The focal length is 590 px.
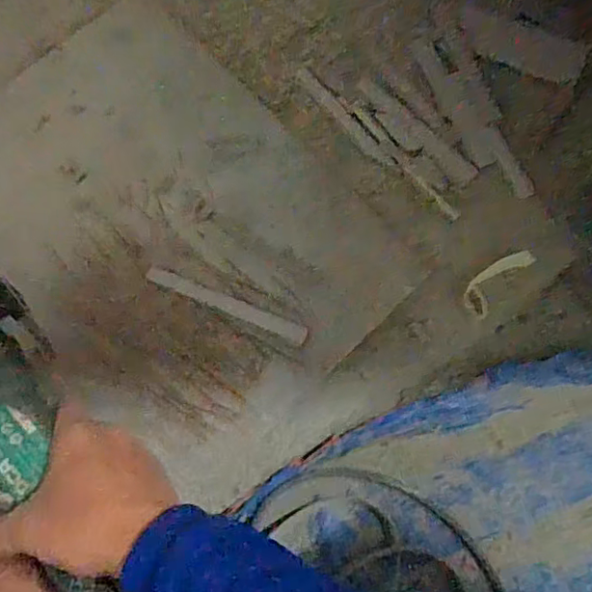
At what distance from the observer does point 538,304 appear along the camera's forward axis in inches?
21.79

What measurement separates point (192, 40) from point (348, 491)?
0.464m

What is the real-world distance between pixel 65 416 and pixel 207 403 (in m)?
0.125

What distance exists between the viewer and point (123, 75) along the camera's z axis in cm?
58.1

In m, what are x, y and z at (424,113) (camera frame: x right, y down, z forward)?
(0.125, -0.178, 0.573)

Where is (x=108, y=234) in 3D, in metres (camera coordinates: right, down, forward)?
(-0.170, -0.055, 0.533)

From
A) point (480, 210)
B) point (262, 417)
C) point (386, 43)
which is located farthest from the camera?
point (386, 43)

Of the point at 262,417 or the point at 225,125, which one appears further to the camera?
the point at 225,125

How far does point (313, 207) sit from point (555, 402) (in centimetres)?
28.7

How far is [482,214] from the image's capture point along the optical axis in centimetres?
54.7

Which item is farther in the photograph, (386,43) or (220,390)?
(386,43)

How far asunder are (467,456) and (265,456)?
190mm

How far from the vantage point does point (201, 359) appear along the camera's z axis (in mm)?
500

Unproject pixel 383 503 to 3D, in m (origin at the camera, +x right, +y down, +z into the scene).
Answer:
(0.079, 0.188, 0.533)

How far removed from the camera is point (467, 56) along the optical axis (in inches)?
22.85

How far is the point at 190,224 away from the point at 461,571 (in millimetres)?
391

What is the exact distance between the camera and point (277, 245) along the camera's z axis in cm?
53.2

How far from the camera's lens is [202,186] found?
54.5 centimetres

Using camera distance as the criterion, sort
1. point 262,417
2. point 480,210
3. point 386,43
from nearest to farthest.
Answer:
point 262,417, point 480,210, point 386,43

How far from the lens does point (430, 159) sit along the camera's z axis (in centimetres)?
56.1

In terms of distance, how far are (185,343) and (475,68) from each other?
0.383 m

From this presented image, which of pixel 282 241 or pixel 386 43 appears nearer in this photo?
pixel 282 241

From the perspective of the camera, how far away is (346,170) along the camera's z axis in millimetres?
559
